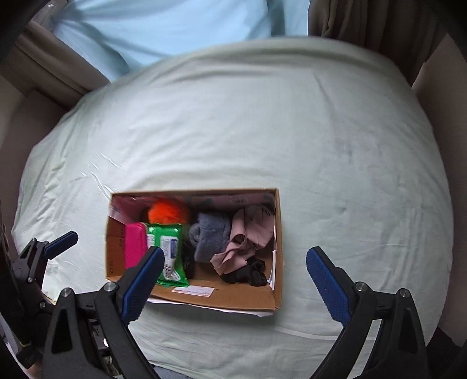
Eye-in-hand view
<question>Where is the green packet located with respect to the camera? Answer as x, y, z in inches, with axes x right, y down, z forward.</question>
<answer>(-4.0, 2.4, 10.3)</answer>
<question>pos of the orange pompom relative to cam, x right, y down, z forward, in inches</question>
<answer>(-4.3, 0.8, 10.9)</answer>
